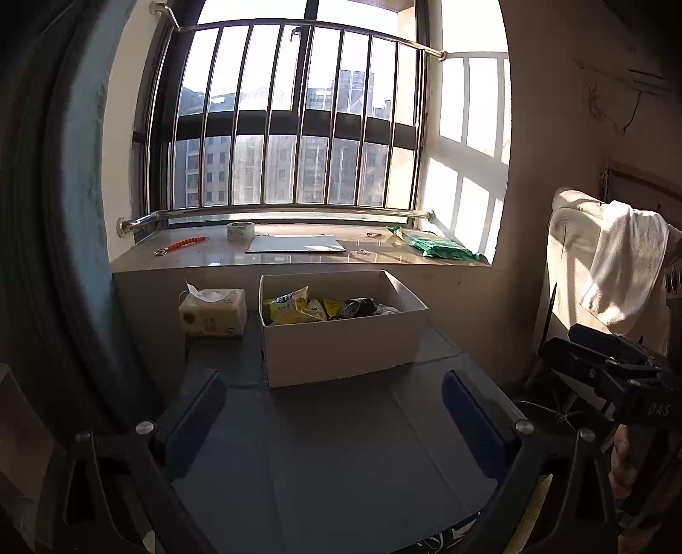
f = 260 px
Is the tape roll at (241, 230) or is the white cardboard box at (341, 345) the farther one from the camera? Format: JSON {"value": "tape roll"}
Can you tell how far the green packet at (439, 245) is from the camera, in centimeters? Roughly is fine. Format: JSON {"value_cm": 80}
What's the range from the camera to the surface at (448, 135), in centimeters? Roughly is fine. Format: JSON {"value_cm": 90}
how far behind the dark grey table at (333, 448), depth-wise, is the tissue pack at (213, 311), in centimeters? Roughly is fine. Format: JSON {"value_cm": 17}
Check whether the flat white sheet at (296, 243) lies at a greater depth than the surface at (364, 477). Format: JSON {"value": true}
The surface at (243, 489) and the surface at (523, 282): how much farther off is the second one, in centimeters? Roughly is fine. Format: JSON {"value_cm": 62}
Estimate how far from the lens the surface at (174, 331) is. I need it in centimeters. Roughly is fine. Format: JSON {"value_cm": 60}
